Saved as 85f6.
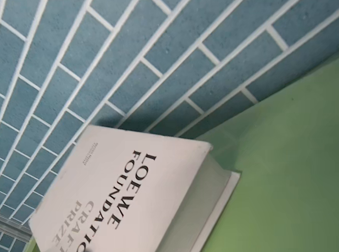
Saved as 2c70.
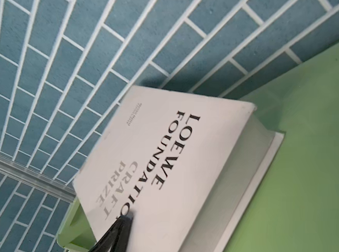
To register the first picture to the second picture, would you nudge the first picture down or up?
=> Up
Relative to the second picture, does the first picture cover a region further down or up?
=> Up
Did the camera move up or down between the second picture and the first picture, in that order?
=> Up
